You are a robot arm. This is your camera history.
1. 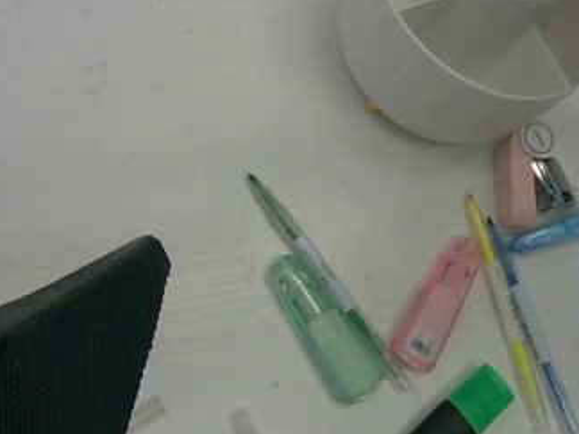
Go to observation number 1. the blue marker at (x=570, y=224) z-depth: 41.3cm
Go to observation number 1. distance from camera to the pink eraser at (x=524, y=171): 41.3cm
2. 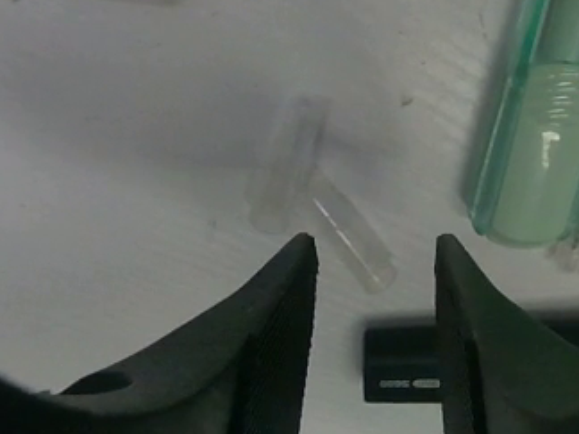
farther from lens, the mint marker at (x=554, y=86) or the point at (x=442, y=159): the point at (x=442, y=159)
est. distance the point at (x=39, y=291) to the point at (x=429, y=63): 11.5cm
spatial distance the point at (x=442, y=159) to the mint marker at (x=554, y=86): 3.4cm
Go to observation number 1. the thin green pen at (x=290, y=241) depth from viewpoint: 39.0cm
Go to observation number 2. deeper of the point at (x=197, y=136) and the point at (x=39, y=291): the point at (x=39, y=291)
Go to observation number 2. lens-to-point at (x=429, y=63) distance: 15.5cm
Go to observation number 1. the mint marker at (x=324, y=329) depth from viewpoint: 37.1cm
